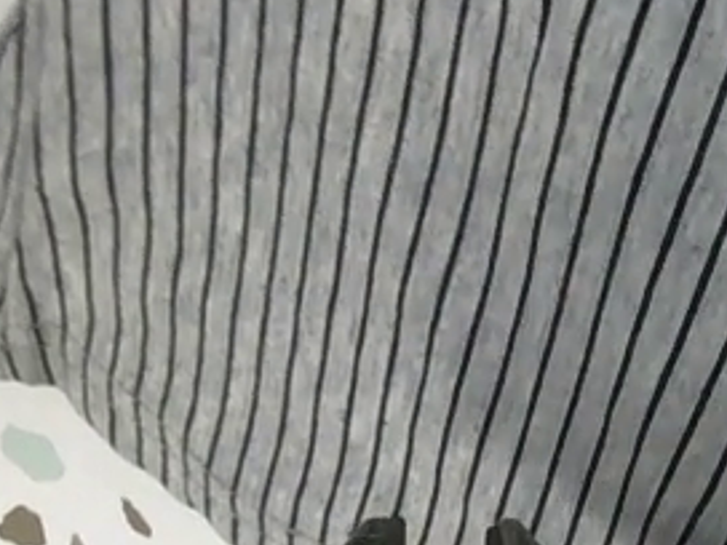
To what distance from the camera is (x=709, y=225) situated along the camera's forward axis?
0.14m

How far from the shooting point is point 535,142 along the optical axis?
14.6 centimetres

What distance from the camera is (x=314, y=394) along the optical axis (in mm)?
186

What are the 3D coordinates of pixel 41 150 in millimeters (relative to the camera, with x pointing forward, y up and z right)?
(197, 21, -57)

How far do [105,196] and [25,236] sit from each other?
0.082 feet

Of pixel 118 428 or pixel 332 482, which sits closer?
pixel 332 482

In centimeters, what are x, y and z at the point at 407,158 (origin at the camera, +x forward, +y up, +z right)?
(15.8, 1.6, 0.7)

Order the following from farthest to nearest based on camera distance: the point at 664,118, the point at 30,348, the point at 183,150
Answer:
the point at 30,348, the point at 183,150, the point at 664,118

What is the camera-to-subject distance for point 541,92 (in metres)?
0.14

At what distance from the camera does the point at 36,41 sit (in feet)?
0.61

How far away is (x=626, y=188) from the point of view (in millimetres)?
141

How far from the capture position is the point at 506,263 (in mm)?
156

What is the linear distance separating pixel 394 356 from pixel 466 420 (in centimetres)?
1.6

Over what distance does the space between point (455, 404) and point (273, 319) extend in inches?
1.39

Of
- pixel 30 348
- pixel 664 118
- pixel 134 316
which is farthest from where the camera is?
pixel 30 348

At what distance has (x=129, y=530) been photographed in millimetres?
236

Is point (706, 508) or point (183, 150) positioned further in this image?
point (183, 150)

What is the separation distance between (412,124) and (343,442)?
62 mm

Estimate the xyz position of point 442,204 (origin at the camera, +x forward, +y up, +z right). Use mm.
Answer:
(158, 10, 12)

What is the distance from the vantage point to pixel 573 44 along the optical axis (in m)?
0.14

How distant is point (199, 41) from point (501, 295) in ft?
0.20

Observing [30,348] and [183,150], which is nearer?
[183,150]
